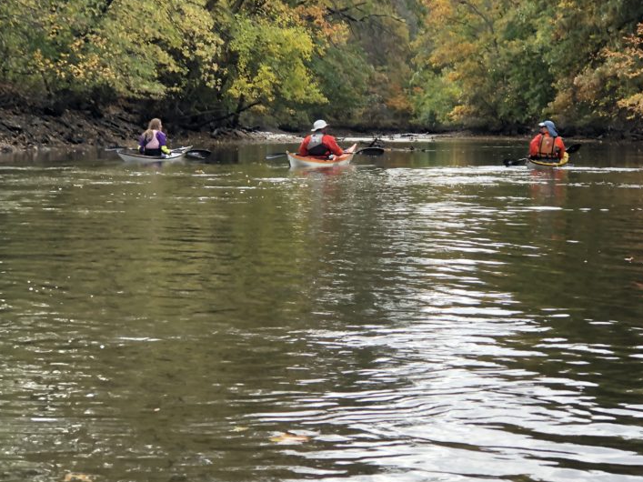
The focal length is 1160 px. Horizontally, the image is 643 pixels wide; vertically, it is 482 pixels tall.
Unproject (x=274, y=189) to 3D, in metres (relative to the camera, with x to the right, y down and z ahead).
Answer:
(-0.94, -1.02, 23.14)

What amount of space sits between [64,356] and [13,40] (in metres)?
32.4

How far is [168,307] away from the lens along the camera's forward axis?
909 cm

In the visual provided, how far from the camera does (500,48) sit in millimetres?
71376

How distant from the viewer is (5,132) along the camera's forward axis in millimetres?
40526

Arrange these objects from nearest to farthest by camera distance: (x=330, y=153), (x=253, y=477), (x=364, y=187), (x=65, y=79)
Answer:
(x=253, y=477) → (x=364, y=187) → (x=330, y=153) → (x=65, y=79)

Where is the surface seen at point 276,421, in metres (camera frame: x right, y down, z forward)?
(-0.22, 0.88, 5.72)

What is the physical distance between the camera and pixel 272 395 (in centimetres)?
626

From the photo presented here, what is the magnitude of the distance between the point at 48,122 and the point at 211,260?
111ft

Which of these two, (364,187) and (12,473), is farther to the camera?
(364,187)

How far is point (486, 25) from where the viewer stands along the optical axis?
247 ft

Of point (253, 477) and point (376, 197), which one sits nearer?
point (253, 477)

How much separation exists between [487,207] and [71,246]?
8349 millimetres

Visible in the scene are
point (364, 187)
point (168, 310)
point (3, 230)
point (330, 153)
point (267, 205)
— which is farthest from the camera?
point (330, 153)

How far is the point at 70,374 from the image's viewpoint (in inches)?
266

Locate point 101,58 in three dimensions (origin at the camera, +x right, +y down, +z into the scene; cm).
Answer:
(-747, -620, 3967)

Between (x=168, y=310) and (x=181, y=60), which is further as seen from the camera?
(x=181, y=60)

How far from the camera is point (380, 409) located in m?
5.94

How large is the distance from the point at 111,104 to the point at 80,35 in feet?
34.2

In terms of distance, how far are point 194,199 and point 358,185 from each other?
215 inches

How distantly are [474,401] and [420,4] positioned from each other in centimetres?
5387

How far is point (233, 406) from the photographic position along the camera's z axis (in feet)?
19.8

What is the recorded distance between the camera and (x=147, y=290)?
9.96m
